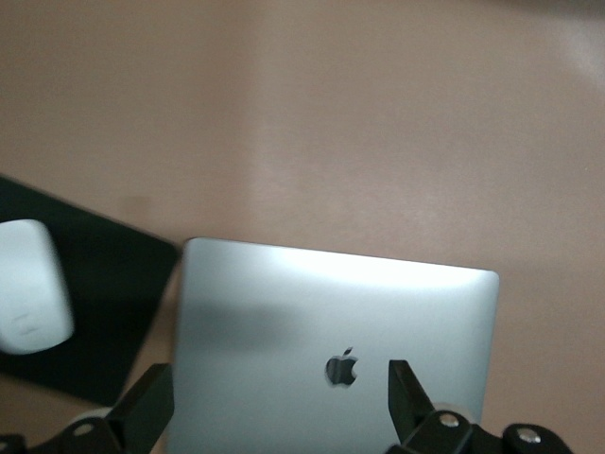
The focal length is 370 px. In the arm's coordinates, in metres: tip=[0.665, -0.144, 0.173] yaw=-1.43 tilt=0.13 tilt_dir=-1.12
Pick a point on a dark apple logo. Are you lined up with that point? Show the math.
Dark apple logo: at (338, 366)
Spot straight below the gripper: (271, 289)
Error right in the picture: about 0.062 m
Error up in the picture: about -0.076 m
Picture right, in the arm's axes = (cos(yaw), sin(yaw)) = (cos(-1.43), sin(-1.43)) = (0.140, -0.990)
Picture up, in the arm's axes = (-sin(yaw), cos(yaw)) = (0.990, 0.140)
Move = error right * picture right + error up * picture up = 0.062 * (0.140, -0.990) + (-0.076) * (0.990, 0.140) = (-0.067, -0.072) m
Target = tip + move = (0.665, -0.144) + (-0.067, -0.072) = (0.598, -0.216) m
Length of the move = sqrt((-0.067)^2 + (-0.072)^2) = 0.098 m
Lined up (within 0.02 m)? 0.098 >= 0.02, so no
